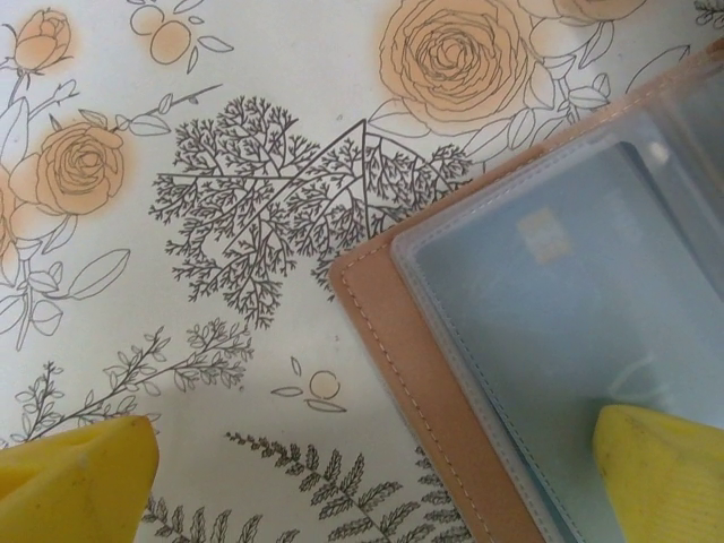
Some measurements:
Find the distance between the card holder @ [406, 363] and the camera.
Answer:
106 mm
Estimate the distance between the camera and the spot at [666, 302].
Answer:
99 mm
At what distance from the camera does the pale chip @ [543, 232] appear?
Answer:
101 mm
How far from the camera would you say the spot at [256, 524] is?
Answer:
109 mm
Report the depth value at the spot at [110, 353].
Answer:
116 mm
